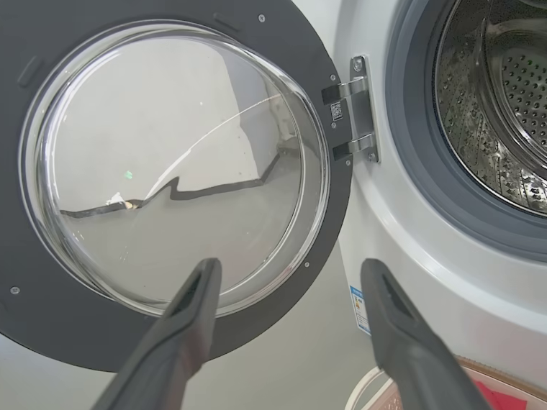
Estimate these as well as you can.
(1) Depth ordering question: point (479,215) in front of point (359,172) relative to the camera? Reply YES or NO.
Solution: YES
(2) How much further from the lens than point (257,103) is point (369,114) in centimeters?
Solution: Around 6.6 cm
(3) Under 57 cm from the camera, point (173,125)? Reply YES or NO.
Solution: YES
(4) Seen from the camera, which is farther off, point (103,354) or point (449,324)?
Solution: Point (449,324)
